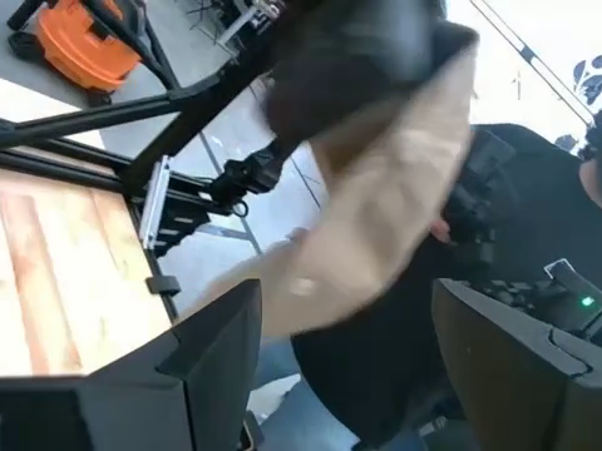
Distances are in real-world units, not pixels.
Q1. How far apart, point to point, are the spot at pixel x=218, y=253 and the spot at pixel x=84, y=372? Tell me briefly.
A1. Straight line: 194.7 centimeters.

Q2. From where this photo was taken, how far away is the spot at pixel x=84, y=372? Tell me briefly.
A2. About 45.5 centimeters from the camera.

Q3. Depth estimate for the spot at pixel x=522, y=94, please. Tell me briefly.
A3. About 366.4 centimeters.

Q4. Is it more than 16 centimeters from the camera to the spot at pixel x=507, y=414?
A4. no

Q5. closer to camera: the spot at pixel x=354, y=105 or the spot at pixel x=534, y=221? Tell me briefly.
A5. That's the spot at pixel x=354, y=105.

Q6. depth from camera for the spot at pixel x=470, y=405
Tell me briefly.
A6. It's roughly 8.6 centimeters from the lens.

Q7. How far away does the spot at pixel x=218, y=253 sit from the point where this was shot? Tell me briefly.
A7. The spot at pixel x=218, y=253 sits about 238.7 centimeters away.

Q8. What distance separates the spot at pixel x=470, y=405 from the spot at pixel x=354, y=105? Tell me briefly.
A8. Just about 8.5 centimeters.

